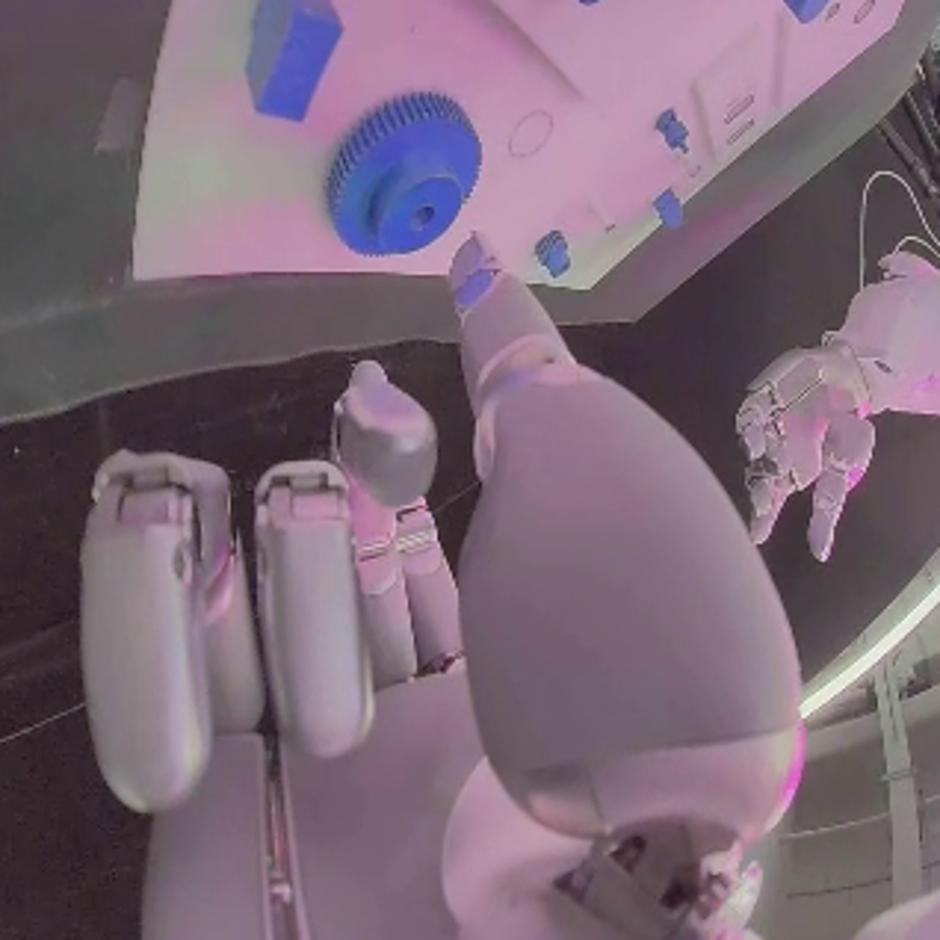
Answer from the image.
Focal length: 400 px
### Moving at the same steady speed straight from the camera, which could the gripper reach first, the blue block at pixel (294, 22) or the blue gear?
the blue block

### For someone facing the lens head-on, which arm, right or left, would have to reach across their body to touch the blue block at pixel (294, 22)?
left

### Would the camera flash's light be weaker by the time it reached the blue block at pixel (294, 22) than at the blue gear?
no

